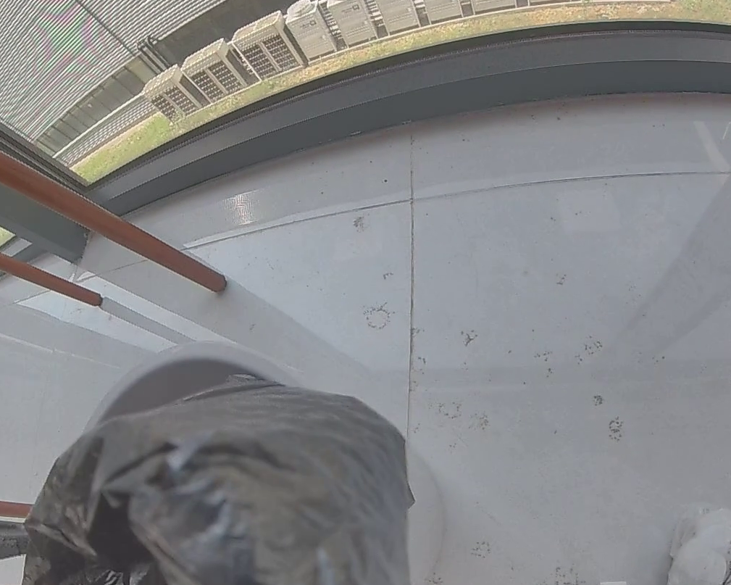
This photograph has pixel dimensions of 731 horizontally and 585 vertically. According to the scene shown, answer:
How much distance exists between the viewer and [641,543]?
241 mm

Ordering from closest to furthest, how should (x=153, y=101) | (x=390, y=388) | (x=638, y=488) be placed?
(x=638, y=488) → (x=390, y=388) → (x=153, y=101)

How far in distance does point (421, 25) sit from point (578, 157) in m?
0.28

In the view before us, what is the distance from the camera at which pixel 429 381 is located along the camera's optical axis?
1.220 ft

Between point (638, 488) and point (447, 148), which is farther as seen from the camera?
point (447, 148)

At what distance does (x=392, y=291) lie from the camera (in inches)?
16.84

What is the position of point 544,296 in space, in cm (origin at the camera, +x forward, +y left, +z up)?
(36.5, -18.1, -0.1)

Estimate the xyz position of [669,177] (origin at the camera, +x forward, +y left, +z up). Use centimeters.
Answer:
(36.4, -34.9, 14.0)

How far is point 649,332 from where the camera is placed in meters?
0.31

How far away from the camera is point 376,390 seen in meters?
0.39

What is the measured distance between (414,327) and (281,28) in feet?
1.52

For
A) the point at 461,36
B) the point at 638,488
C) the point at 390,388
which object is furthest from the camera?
the point at 461,36

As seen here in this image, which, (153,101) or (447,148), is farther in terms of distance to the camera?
(153,101)

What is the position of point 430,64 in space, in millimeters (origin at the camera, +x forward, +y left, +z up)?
(494, -94, 322)

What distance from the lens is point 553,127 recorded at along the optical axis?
0.44m

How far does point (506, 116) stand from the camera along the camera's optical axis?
47.5cm

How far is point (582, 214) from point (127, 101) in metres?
0.74

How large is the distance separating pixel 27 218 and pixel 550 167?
0.98 meters

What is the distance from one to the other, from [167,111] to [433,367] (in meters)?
0.63

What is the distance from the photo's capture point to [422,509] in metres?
0.32

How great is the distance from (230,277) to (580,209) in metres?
0.46

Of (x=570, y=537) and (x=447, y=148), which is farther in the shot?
(x=447, y=148)

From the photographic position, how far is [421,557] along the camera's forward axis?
0.983 ft
